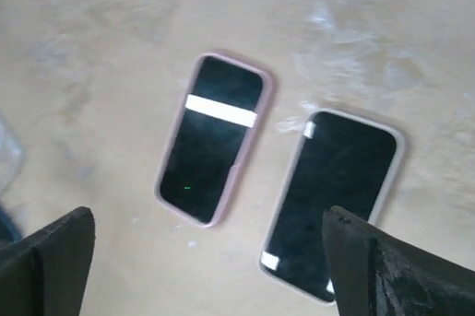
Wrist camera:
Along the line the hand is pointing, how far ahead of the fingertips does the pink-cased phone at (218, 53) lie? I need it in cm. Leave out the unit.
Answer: 22.3
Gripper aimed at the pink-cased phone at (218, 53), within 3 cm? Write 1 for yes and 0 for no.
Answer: 0
